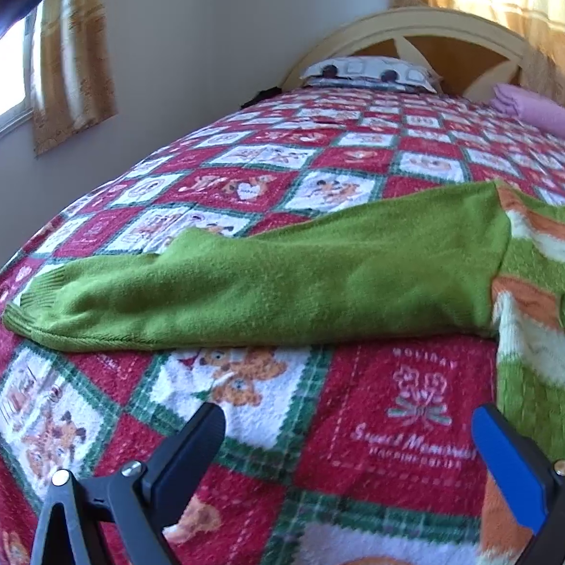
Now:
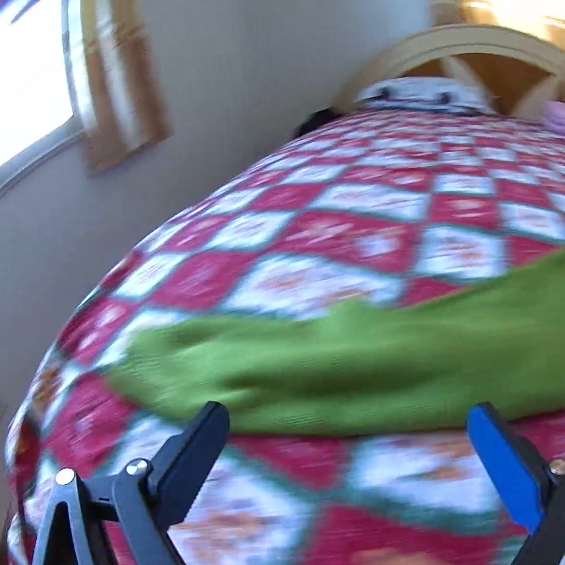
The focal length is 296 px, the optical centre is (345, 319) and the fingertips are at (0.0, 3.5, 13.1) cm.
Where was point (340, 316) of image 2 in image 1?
[176, 244]
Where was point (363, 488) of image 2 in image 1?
[154, 402]
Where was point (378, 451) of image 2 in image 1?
[180, 366]
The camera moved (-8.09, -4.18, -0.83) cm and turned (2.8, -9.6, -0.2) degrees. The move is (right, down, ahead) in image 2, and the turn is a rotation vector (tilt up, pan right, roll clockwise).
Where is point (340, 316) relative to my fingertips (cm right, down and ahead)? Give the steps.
In image 1: (176, 244)
Lens distortion: too large to triangulate
Depth by eye ≈ 20.5 cm
Right of the camera = (x - centre x) * depth / focal length = (340 - 345) * 20.5 / 296 = -0.3 cm
Down from the camera = (y - centre y) * depth / focal length = (316 - 319) * 20.5 / 296 = -0.2 cm
Offset = (right, down, depth) - fingertips = (-0.3, -0.2, 20.5) - (0.0, 3.5, 13.1) = (-0.3, -3.7, 7.4) cm
Between the fingers? no
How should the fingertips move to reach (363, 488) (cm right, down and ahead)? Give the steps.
In image 1: (154, 402)
Lens distortion: too large to triangulate
Depth by eye ≈ 13.7 cm
Right of the camera ≈ 1.0 cm
Down from the camera ≈ 8.8 cm
Offset = (right, down, depth) - fingertips = (1.0, 8.8, 13.7) - (0.0, 3.5, 13.1) = (1.0, 5.3, 0.6) cm
Between the fingers? no
